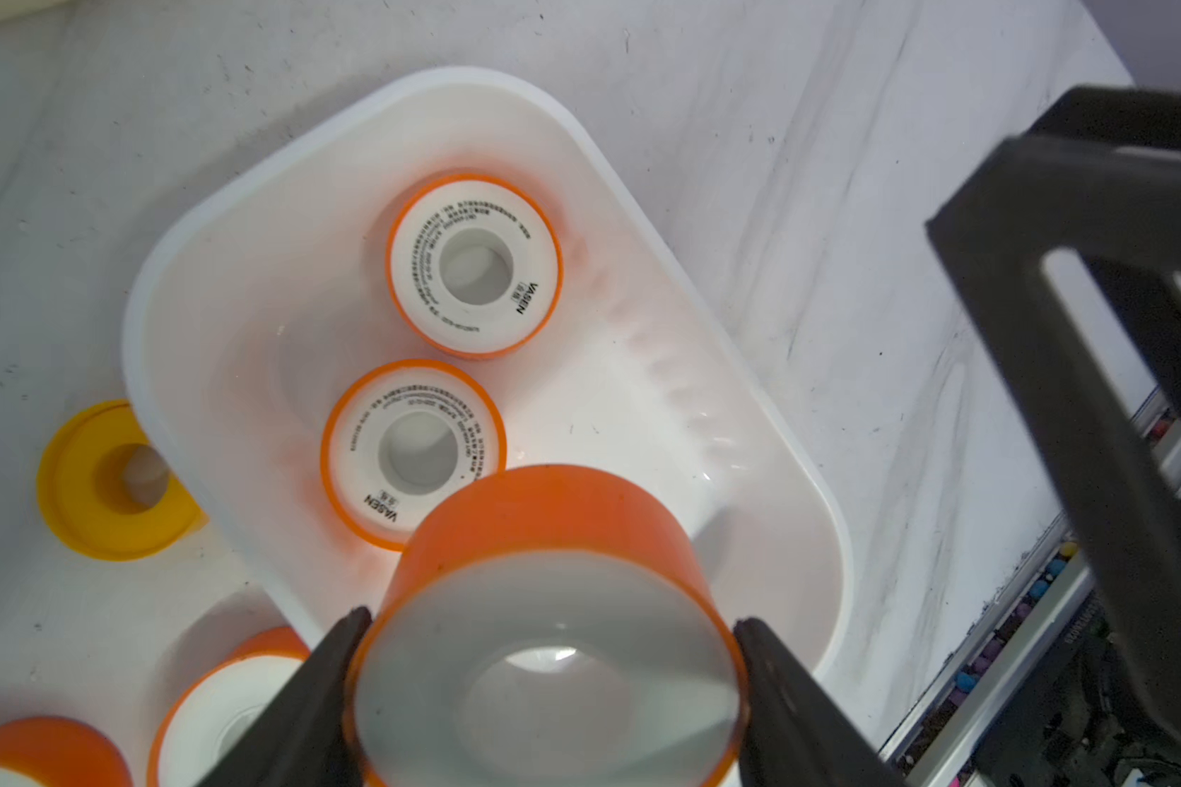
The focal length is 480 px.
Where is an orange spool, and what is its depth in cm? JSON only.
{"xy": [549, 573], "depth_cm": 7.5}
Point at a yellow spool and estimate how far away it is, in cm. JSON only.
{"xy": [106, 526], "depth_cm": 17.8}
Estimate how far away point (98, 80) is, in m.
0.20
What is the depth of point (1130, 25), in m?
0.30
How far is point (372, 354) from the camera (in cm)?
21.0
